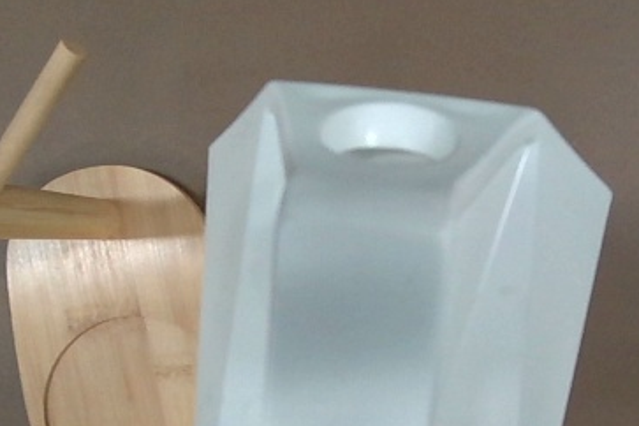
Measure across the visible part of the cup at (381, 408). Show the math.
True span ≈ 7.4 cm
Edge pixels: (198, 399), (564, 417)
Apparent span = √((564 − 198)² + (417 − 399)²) = 366 px
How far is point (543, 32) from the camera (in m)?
0.41
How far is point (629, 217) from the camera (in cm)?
42.3
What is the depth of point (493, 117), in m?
0.13
